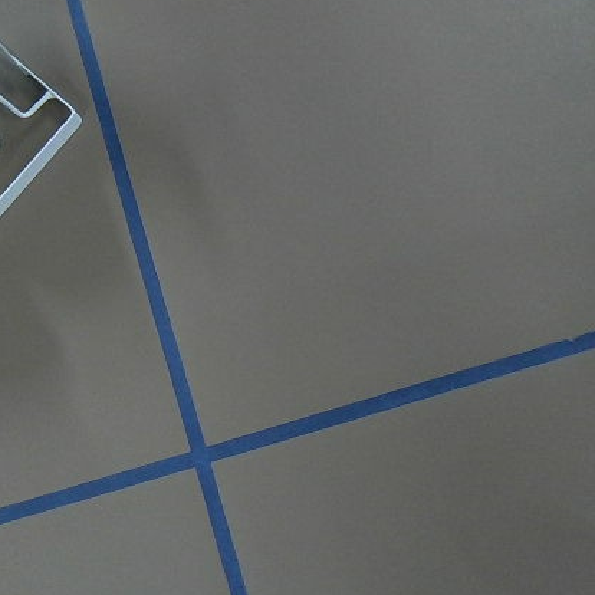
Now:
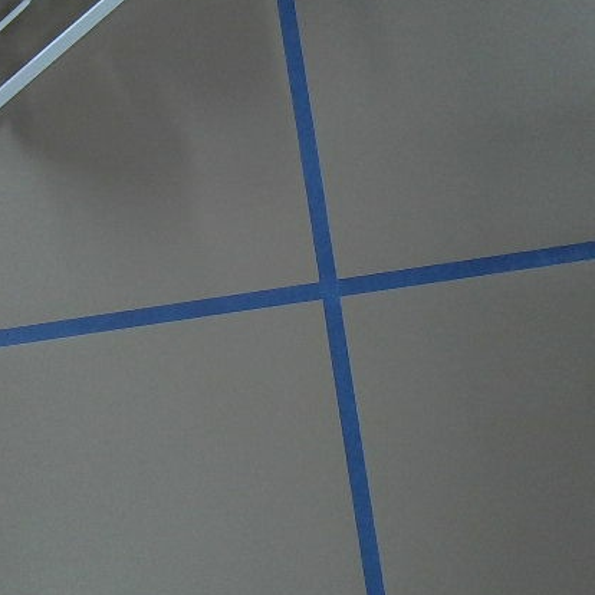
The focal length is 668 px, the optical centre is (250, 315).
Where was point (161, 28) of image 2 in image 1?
[28, 243]
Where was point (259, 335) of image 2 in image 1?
[143, 508]
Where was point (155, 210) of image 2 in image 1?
[39, 405]
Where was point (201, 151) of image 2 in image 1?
[74, 347]
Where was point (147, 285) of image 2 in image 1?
[38, 474]
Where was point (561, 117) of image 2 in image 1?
[383, 273]
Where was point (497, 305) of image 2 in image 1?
[353, 451]
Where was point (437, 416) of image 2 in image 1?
[313, 563]
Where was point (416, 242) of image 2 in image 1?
[271, 402]
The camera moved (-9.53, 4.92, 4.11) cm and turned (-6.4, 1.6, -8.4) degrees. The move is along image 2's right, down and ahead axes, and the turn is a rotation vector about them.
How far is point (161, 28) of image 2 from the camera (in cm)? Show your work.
In image 1: (28, 243)
Lens distortion: small
Without the rotation = (28, 243) rotated by (6.4, -1.6, 8.4) degrees = (21, 131)
Disparity in x = 21 - 161 = -140 px
Pixels from centre = 21 - 250 = -229 px
Depth = (focal length * move right - pixels from centre * move ahead) / disparity = (668 * (-9.53) - (-229) * 4.11) / (-140) = (-6366.04 - (-941.19)) / (-140) = -5424.85 / (-140) = 38.7 cm
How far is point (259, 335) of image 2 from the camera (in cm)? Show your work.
In image 1: (143, 508)
Lens distortion: small
Without the rotation = (143, 508) rotated by (6.4, -1.6, 8.4) degrees = (105, 412)
Disparity in x = 105 - 259 = -154 px
Pixels from centre = 105 - 250 = -145 px
Depth = (focal length * move right - pixels from centre * move ahead) / disparity = (668 * (-9.53) - (-145) * 4.11) / (-154) = (-6366.04 - (-595.95)) / (-154) = -5770.09 / (-154) = 37.5 cm
